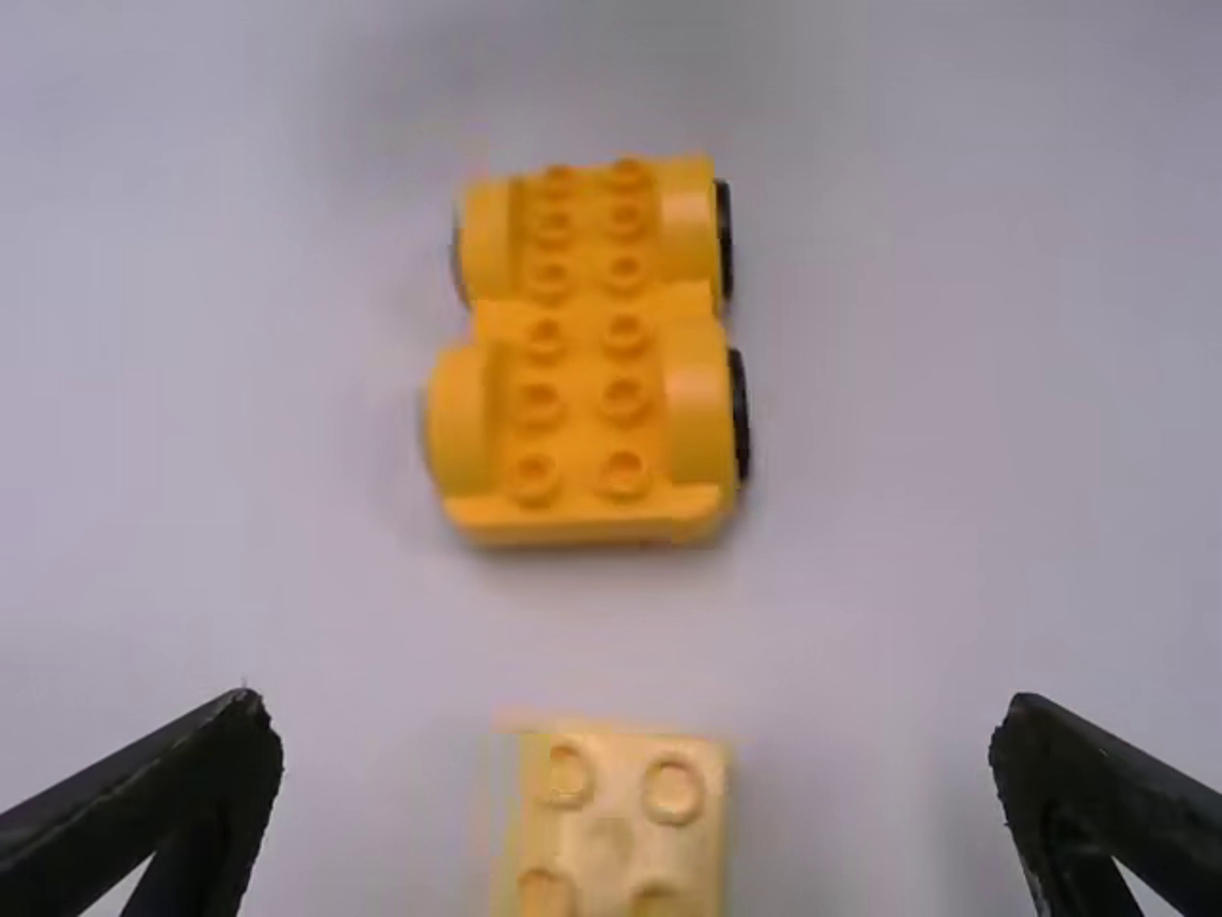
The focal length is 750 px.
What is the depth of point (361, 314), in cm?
19.1
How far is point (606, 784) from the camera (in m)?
0.108
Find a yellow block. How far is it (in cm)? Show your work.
Position in the image: (615, 824)
Edges: (511, 817), (726, 829)
Apparent size = √((726 − 511)² + (829 − 817)²) = 215 px
Actual size ≈ 3.1 cm
Depth = focal length × actual size / apparent size = 750 × 3.1 / 215 = 10.8 cm
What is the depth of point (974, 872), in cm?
11.4
